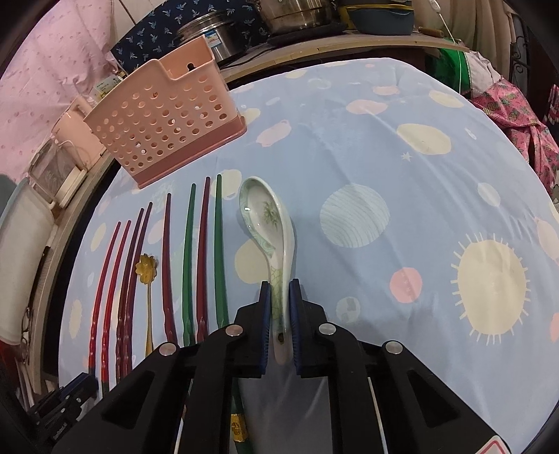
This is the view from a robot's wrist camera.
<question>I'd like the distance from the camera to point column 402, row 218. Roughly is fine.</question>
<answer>The range from the camera to point column 402, row 218 is 123 mm.</answer>
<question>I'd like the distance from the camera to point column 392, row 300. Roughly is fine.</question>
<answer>The range from the camera to point column 392, row 300 is 102 mm.</answer>
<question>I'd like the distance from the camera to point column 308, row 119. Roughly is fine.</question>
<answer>The range from the camera to point column 308, row 119 is 219 mm.</answer>
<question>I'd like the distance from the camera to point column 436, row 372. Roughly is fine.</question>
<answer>The range from the camera to point column 436, row 372 is 72 mm.</answer>
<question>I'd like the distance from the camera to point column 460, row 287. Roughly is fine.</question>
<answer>The range from the camera to point column 460, row 287 is 89 mm.</answer>
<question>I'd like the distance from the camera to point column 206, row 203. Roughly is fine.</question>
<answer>The range from the camera to point column 206, row 203 is 193 mm.</answer>
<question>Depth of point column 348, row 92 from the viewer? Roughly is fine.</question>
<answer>The depth of point column 348, row 92 is 237 mm.</answer>
